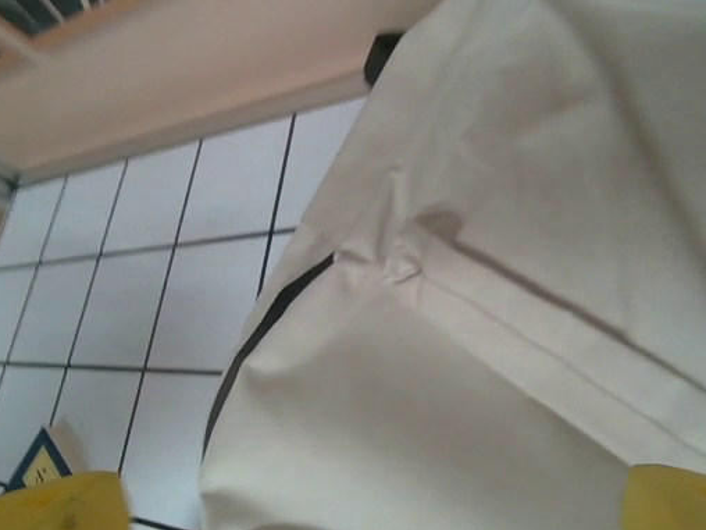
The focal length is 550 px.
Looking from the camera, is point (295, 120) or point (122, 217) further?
point (122, 217)

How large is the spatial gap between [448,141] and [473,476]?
0.537ft

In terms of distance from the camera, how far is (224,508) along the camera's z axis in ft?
0.843

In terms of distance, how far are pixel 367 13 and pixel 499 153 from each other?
0.557 ft

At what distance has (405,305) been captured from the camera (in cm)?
26.2

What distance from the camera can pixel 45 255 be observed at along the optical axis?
0.544 metres

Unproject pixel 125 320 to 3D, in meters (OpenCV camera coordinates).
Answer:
(-0.181, 0.045, 0.438)

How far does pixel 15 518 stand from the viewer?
2.84 inches

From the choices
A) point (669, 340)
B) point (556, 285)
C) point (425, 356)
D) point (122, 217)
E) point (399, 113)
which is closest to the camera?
point (669, 340)

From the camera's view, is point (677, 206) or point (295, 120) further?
point (295, 120)

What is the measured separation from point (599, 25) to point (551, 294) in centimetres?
12.9

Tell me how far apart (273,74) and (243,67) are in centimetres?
2.3

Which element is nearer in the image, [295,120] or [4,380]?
[295,120]

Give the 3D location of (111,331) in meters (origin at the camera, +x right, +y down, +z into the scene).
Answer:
(-0.194, 0.054, 0.441)

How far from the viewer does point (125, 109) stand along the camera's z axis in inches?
20.20

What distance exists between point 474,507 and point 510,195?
13.1 centimetres

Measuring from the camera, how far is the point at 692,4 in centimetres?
23.2

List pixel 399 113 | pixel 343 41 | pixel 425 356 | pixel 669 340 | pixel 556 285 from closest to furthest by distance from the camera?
pixel 669 340
pixel 556 285
pixel 425 356
pixel 399 113
pixel 343 41

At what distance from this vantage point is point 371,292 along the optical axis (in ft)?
0.915

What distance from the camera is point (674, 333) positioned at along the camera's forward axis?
186mm

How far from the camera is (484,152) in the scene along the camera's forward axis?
260mm

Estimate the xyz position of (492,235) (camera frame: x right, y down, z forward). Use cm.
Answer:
(6.1, -1.3, 23.8)

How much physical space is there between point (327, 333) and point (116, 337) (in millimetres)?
238
